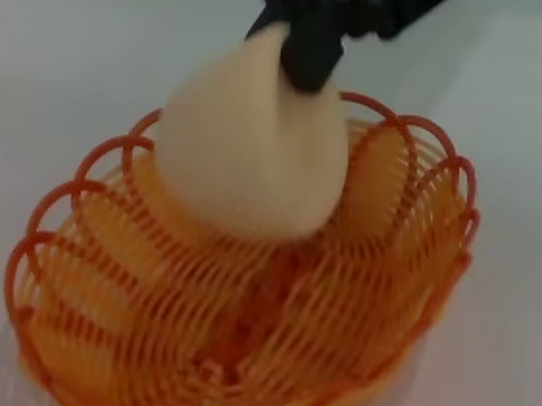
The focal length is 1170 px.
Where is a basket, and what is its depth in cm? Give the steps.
Position in the image: (191, 349)
Edges: (8, 308), (465, 267)
Span in pixels = √((465 - 8)² + (308 - 267)²) = 459 px
Actual span ≈ 12.4 cm
Distance from the camera = focal length · actual span / span in pixels = 1170 · 12.4 / 459 = 31.6 cm
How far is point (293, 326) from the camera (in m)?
0.359
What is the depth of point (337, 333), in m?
0.356
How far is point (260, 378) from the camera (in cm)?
33.9
